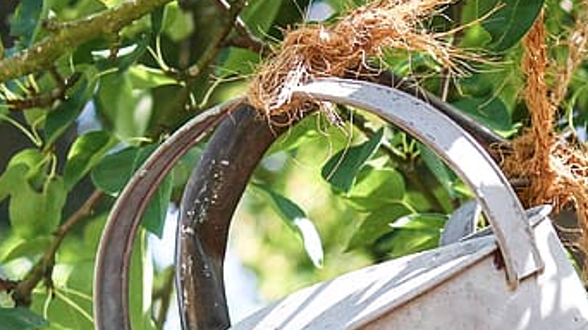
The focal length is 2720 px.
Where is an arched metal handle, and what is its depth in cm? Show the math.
Position in the image: (327, 93)
Opposite edges: (93, 286), (482, 148)
Span in the image = sqrt((482 - 93)**2 + (286 - 148)**2) = 413 px
True span ~ 20.1 cm
Distance from the camera = focal length * true span / span in the image = 2720 * 20.1 / 413 = 132.4 cm
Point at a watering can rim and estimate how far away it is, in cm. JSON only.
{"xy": [286, 311], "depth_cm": 134.1}
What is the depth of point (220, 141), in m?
1.45
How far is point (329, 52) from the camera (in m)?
1.41
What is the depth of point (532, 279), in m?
1.31
